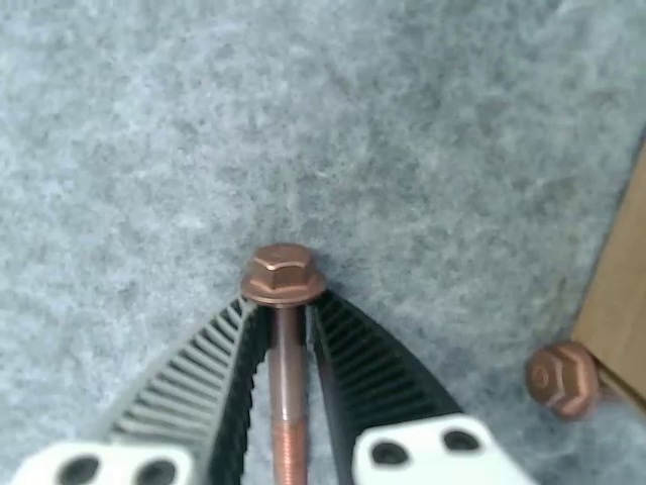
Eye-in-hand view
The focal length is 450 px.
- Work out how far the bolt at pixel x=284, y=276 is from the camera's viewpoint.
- 4.1 inches.
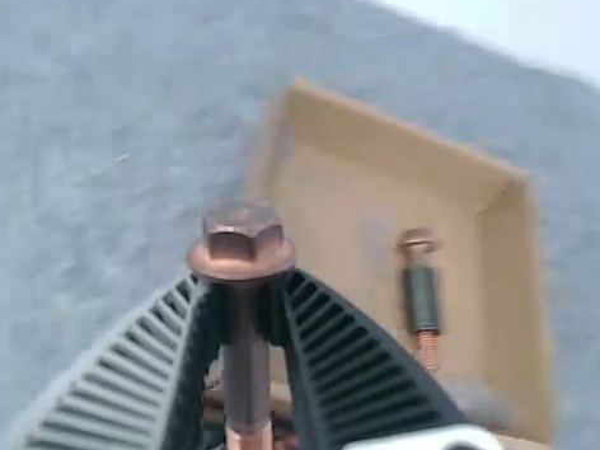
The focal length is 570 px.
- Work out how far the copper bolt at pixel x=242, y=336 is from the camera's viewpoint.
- 4.6 inches.
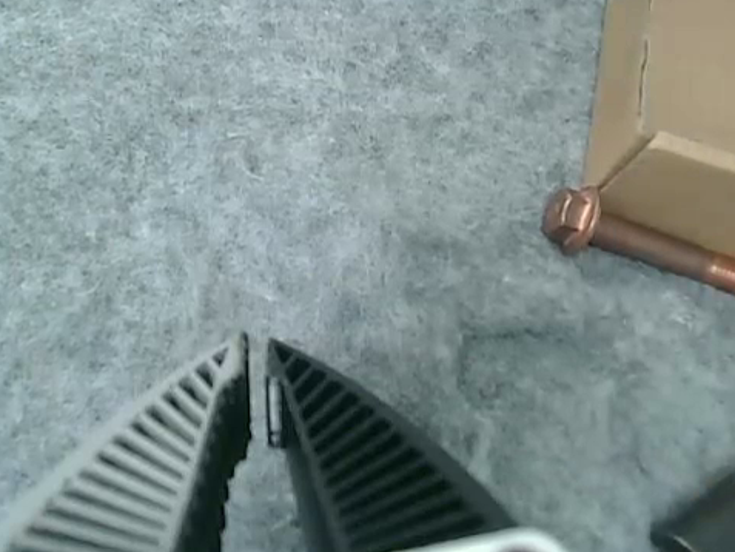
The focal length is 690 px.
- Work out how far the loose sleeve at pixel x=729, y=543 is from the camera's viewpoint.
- 6.5 inches.
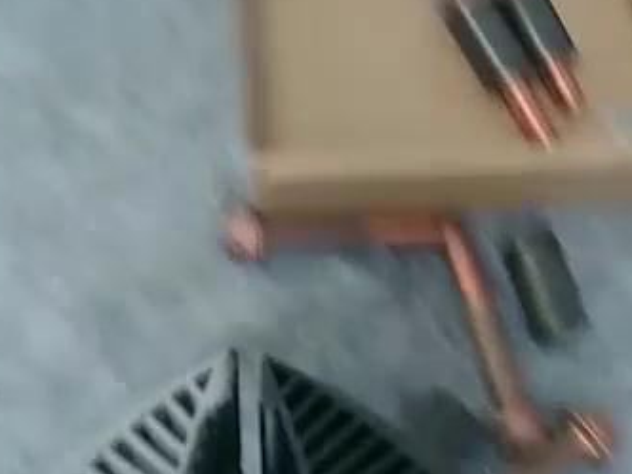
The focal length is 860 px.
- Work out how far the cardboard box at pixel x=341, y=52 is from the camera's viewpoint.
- 12.2 inches.
